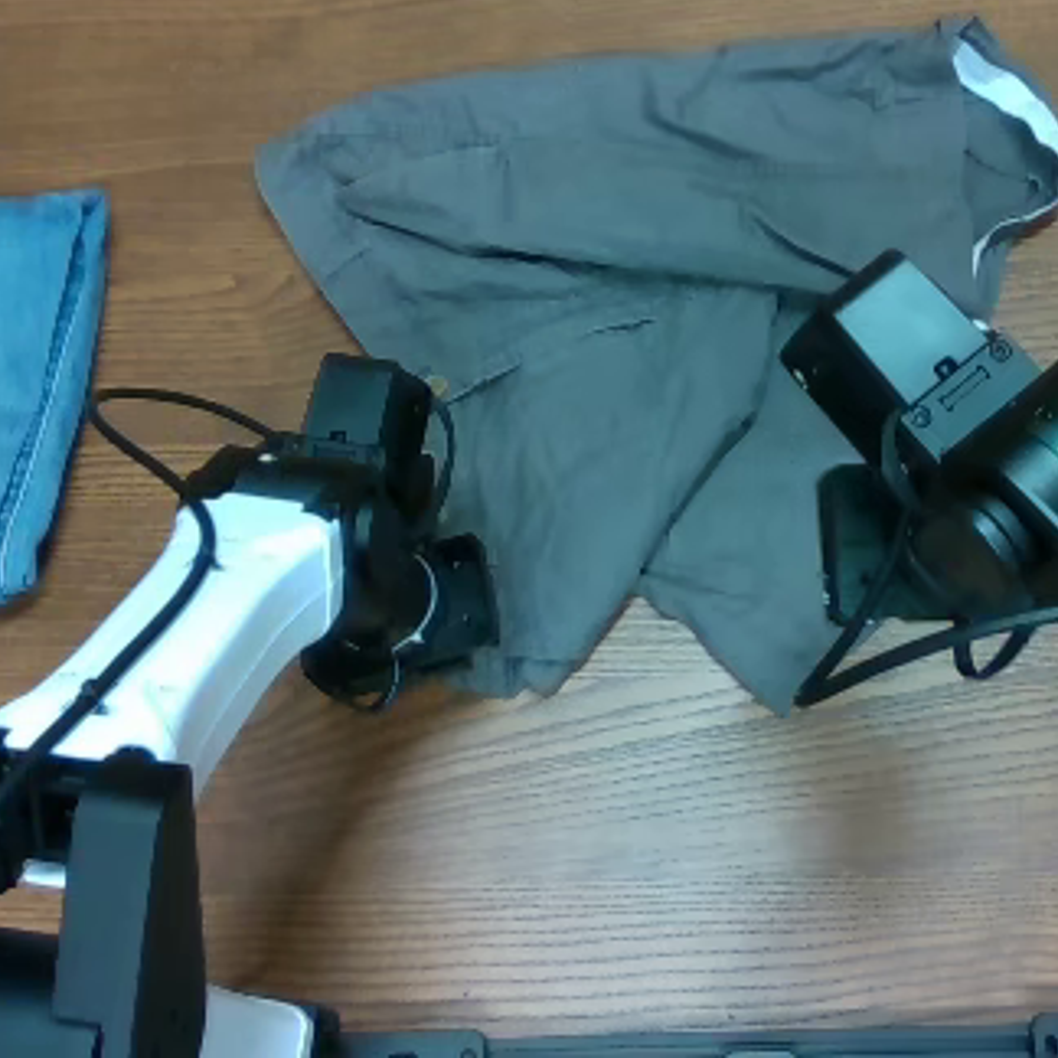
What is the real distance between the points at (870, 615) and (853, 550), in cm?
2.8
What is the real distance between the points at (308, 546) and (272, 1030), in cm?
21.9
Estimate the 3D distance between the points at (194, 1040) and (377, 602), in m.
0.267
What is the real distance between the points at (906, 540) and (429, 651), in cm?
31.0
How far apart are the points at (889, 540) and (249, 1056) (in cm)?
34.2
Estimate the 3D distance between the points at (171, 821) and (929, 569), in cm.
28.7
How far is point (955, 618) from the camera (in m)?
0.622
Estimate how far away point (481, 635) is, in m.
0.789
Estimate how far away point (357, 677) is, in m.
0.793
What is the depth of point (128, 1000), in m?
0.432
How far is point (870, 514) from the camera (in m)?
0.622
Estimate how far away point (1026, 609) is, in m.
0.618
